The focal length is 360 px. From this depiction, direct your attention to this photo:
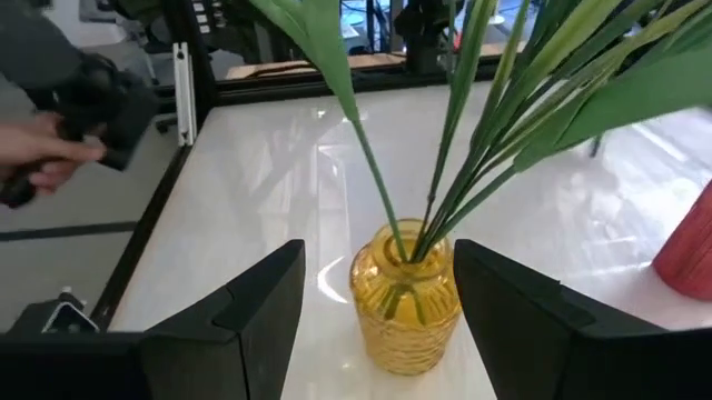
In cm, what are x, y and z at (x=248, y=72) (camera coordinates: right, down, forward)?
(-19.9, -23.4, 67.9)

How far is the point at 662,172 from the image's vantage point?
38.7 cm

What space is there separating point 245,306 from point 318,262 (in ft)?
0.865

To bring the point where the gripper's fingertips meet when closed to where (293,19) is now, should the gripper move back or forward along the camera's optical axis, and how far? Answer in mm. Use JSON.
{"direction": "forward", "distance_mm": 61}

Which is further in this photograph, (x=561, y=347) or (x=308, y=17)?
(x=308, y=17)

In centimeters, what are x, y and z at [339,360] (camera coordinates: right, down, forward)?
(-1.0, 11.7, 25.5)

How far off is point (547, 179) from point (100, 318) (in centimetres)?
44.9

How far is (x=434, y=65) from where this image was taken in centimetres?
58.4

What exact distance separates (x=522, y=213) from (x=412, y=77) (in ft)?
1.053

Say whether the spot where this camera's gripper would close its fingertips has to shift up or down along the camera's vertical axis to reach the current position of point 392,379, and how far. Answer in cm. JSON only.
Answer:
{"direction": "down", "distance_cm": 10.6}

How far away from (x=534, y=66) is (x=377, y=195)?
0.894 feet

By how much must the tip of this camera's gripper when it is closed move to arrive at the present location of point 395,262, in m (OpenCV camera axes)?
(0.012, 0.017, 0.084)

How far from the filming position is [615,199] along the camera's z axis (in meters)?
0.361

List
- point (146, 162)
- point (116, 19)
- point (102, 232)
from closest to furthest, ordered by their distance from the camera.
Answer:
1. point (102, 232)
2. point (146, 162)
3. point (116, 19)

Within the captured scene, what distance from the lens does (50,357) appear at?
32 mm

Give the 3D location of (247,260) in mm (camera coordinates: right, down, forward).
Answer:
(-98, 59, 331)

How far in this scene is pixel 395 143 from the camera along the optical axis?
46.5cm

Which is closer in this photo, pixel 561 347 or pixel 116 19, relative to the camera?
pixel 561 347

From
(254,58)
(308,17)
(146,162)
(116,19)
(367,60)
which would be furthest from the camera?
(116,19)

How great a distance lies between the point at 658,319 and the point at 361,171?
29.6 centimetres

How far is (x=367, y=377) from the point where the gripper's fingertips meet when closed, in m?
0.172

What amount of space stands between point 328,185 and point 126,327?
0.754 ft

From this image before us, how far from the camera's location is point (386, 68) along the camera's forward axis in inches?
24.26

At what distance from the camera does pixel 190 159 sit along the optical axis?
0.469 m

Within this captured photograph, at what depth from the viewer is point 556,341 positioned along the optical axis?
0.206ft

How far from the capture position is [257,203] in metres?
0.393

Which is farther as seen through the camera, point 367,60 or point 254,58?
point 254,58
